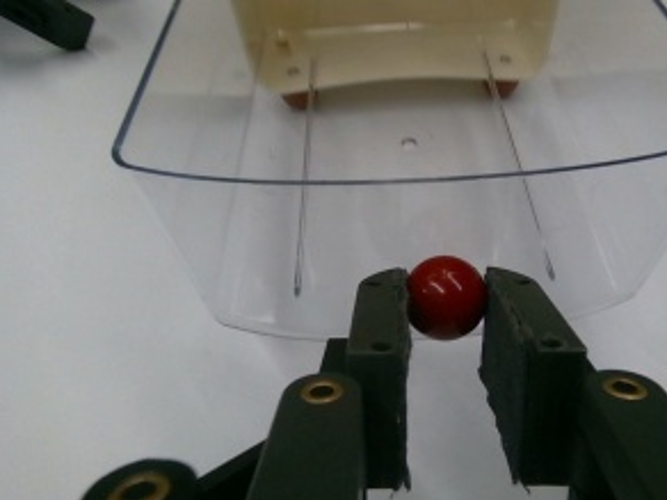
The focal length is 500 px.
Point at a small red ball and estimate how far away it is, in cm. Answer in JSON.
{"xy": [446, 284], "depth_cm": 9.8}
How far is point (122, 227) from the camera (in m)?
0.189
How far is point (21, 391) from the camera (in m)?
0.150
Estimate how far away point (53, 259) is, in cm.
18.0
